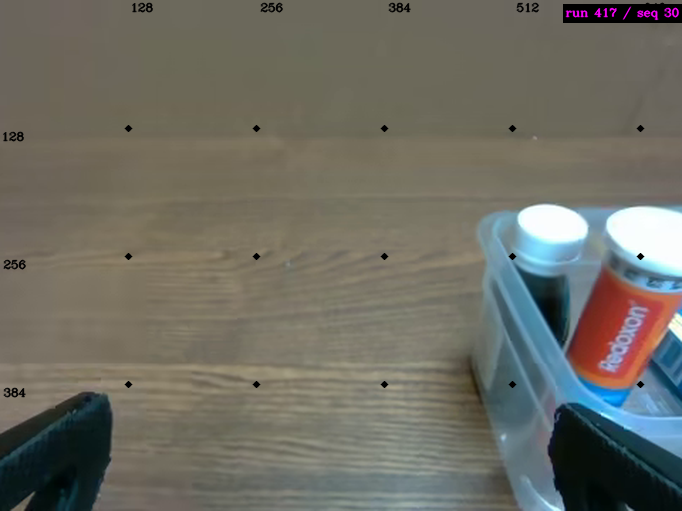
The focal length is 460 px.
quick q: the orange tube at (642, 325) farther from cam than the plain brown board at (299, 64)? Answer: No.
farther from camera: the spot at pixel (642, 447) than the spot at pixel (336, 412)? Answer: No.
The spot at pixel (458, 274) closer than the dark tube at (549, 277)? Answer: No.
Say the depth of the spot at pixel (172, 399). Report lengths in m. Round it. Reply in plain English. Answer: The depth at the spot at pixel (172, 399) is 0.26m.
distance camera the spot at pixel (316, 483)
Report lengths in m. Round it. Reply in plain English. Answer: Relative to the camera, the spot at pixel (316, 483) sits at a depth of 0.23m.
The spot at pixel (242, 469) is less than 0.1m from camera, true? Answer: No.
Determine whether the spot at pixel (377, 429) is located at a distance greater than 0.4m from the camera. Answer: No.
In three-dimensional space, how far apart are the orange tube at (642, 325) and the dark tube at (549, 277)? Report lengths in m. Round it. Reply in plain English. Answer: The orange tube at (642, 325) and the dark tube at (549, 277) are 0.05m apart.
